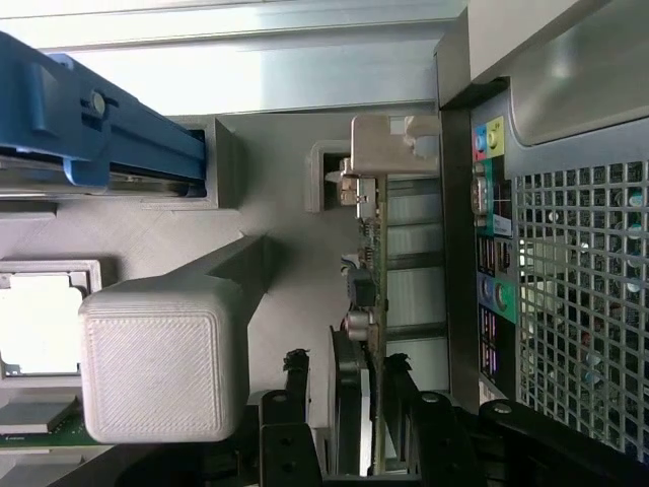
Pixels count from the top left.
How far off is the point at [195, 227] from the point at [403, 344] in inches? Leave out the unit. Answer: 5.1
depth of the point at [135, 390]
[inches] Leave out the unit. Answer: 2.8
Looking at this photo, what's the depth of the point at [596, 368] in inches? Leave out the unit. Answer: 4.7
